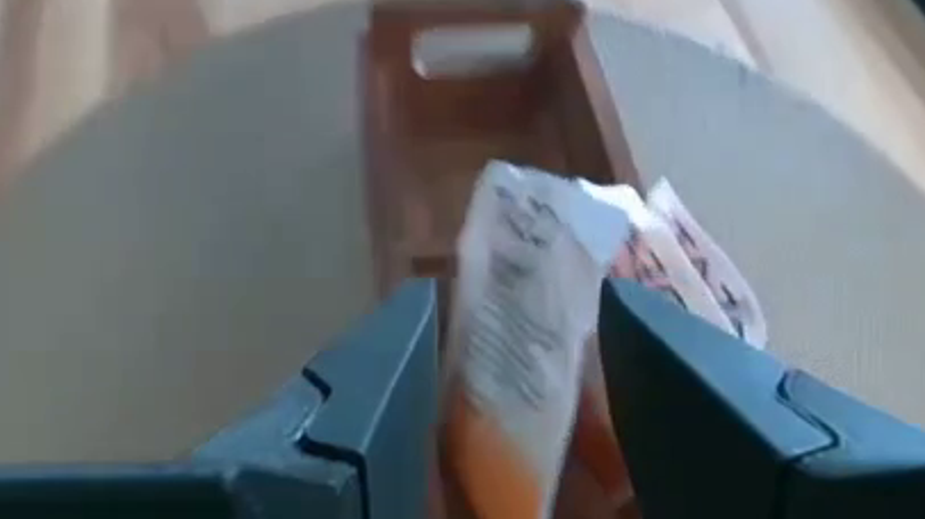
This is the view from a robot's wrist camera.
If the gripper moves 9.4 centimetres in the direction it points, is it still short of the packet at pixel (545, 233), or not? (Y/N)
N
If the jaws kept going straight ahead, would they pass within 3 centimetres of the packet at pixel (545, 233)? (Y/N)
Y
